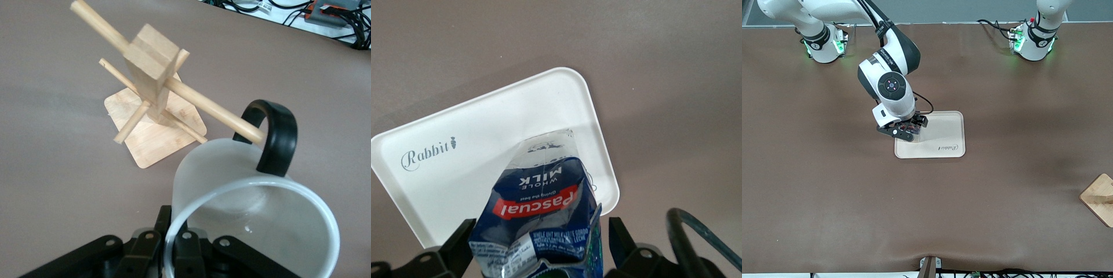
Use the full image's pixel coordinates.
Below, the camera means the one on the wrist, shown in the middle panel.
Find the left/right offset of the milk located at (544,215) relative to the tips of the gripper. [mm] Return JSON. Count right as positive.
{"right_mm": 3}
